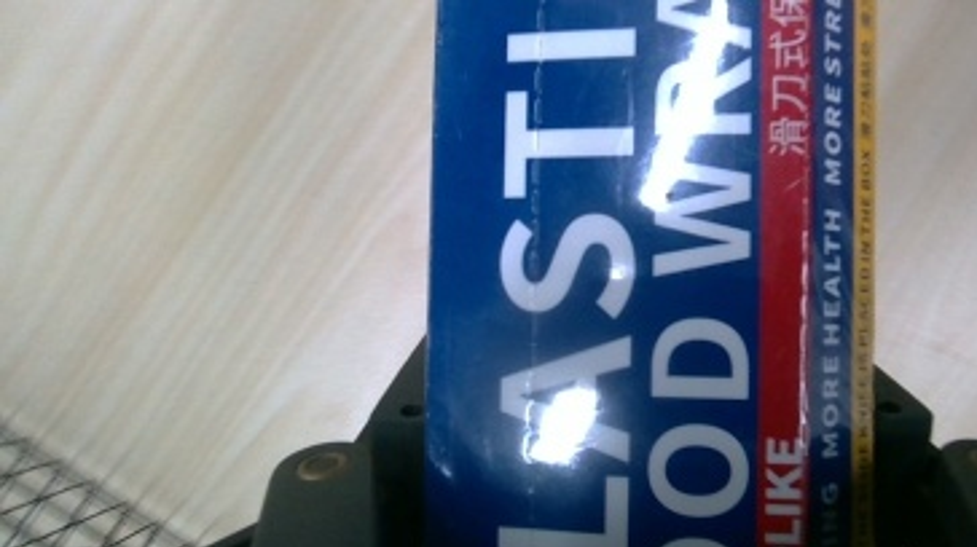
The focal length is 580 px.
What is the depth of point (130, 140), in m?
0.20
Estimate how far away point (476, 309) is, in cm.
7.2
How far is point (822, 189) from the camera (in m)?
0.07
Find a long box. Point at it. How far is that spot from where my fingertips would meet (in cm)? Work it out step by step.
Where the fingertips would meet: at (619, 360), depth ~ 11.4 cm
Long box: at (650, 333), depth ~ 6.7 cm
Forward = object depth - fingertip depth = 6.7 - 11.4 = -4.7 cm
Right of the fingertips ~ 0.0 cm
Down from the fingertips ~ -0.6 cm
Straight-line distance = sqrt(forward**2 + right**2 + down**2) = sqrt((-4.7)**2 + 0.0**2 + (-0.6)**2) = 4.7 cm
